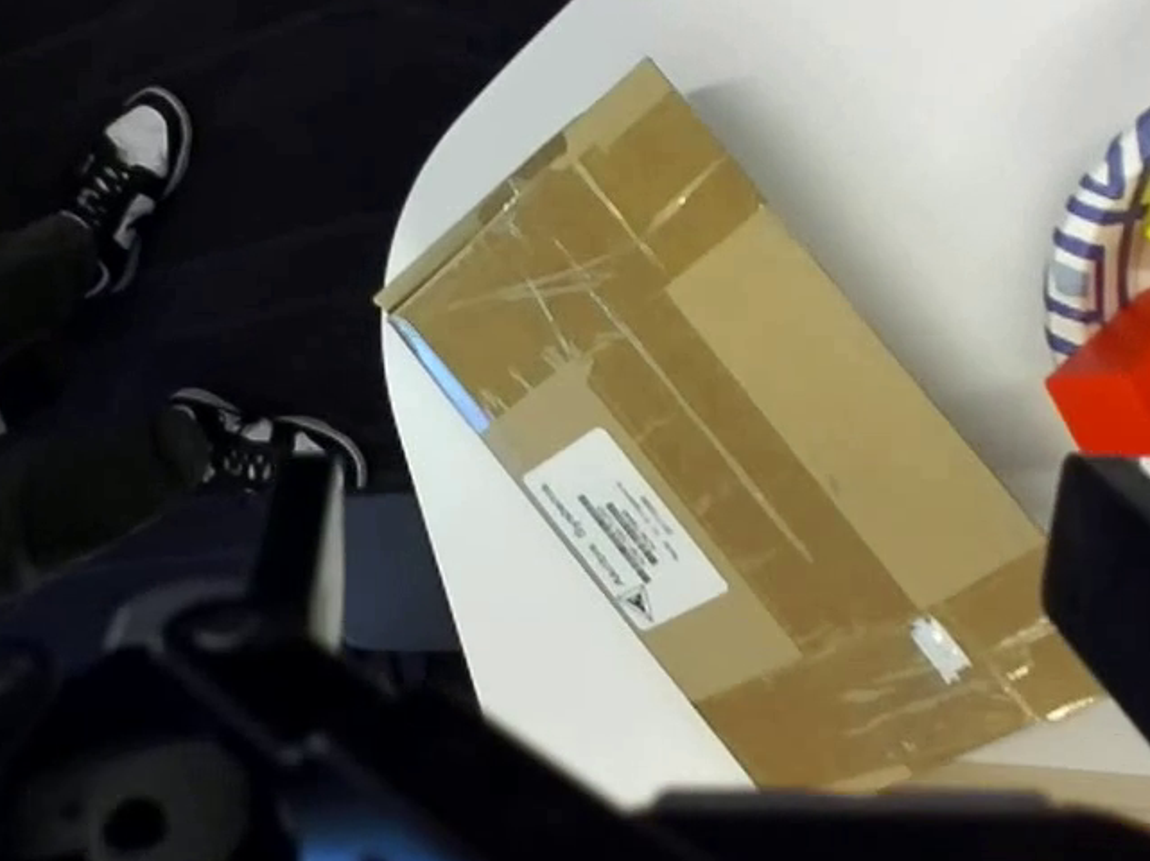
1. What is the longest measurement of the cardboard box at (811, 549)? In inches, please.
about 10.1 inches
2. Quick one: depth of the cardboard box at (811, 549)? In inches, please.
about 18.1 inches
